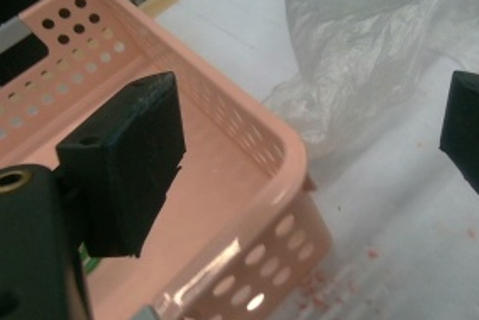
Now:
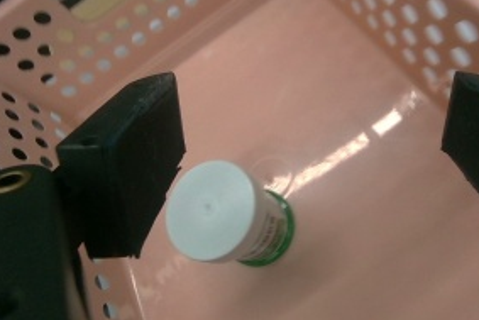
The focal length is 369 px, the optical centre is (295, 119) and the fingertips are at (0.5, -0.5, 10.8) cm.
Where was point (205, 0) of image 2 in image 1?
[75, 88]
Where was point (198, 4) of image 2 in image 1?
[69, 91]
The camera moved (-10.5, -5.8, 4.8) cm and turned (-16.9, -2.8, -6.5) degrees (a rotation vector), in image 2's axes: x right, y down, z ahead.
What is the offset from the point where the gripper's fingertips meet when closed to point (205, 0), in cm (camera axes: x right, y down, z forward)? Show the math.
Same point in image 1: (75, 88)
Lens distortion: small
Corrected for the turn = (75, 88) rotated by (16.9, 2.8, 6.5) degrees = (94, -51)
Shift in x = 94 − 205 = -111 px
Pixels from centre = 94 − 295 = -201 px
Depth = (focal length × move right − pixels from centre × move ahead) ÷ shift = (369 × (-10.5) − (-201) × 4.8) ÷ (-111) = (-3874.5 − (-964.8)) ÷ (-111) = -2909.7 ÷ (-111) = 26.2 cm
Right of the camera = (x − centre x) × depth ÷ focal length = (205 − 295) × 26.2 ÷ 369 = -6.4 cm
Down from the camera = (y − centre y) × depth ÷ focal length = (0 − 119) × 26.2 ÷ 369 = -8.4 cm
Offset = (right, down, depth) − fingertips = (-6.4, -8.4, 26.2) − (0.5, -0.5, 10.8) = (-6.9, -7.9, 15.4) cm
Would closing now pinch that exact spot? no
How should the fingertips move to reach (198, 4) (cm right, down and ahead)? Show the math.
Same point in image 1: (69, 91)
Lens distortion: small
Corrected for the turn = (69, 91) rotated by (16.9, 2.8, 6.5) degrees = (88, -48)
Shift in x = 88 − 198 = -110 px
Pixels from centre = 88 − 295 = -207 px
Depth = (focal length × move right − pixels from centre × move ahead) ÷ shift = (369 × (-10.5) − (-207) × 4.8) ÷ (-110) = (-3874.5 − (-993.6)) ÷ (-110) = -2880.9 ÷ (-110) = 26.2 cm
Right of the camera = (x − centre x) × depth ÷ focal length = (198 − 295) × 26.2 ÷ 369 = -6.9 cm
Down from the camera = (y − centre y) × depth ÷ focal length = (4 − 119) × 26.2 ÷ 369 = -8.2 cm
Offset = (right, down, depth) − fingertips = (-6.9, -8.2, 26.2) − (0.5, -0.5, 10.8) = (-7.4, -7.7, 15.4) cm
Would closing now pinch that exact spot? no
